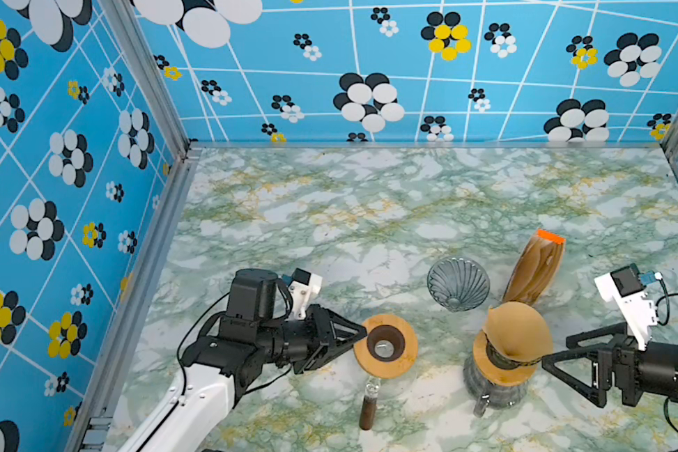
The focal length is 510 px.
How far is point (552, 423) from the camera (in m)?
0.832
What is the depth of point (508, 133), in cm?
124.9
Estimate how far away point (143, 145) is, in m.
1.125
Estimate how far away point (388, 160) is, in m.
1.211
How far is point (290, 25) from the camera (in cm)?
102.7
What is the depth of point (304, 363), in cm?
73.5
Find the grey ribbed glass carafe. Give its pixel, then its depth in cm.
(484, 393), 79.5 cm
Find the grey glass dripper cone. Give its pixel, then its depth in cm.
(456, 283), 95.2 cm
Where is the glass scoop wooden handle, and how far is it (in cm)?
(366, 418), 79.5 cm
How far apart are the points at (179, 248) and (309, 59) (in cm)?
48.0
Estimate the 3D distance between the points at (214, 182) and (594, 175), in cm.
86.6
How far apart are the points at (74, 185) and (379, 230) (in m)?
0.560
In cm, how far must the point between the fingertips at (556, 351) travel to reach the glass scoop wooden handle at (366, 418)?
32.5
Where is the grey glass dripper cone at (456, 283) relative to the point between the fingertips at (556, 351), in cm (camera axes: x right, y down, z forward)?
-9.0, -3.0, 30.5
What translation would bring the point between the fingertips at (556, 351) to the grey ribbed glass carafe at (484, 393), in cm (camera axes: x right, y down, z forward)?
-6.5, 11.1, 14.8
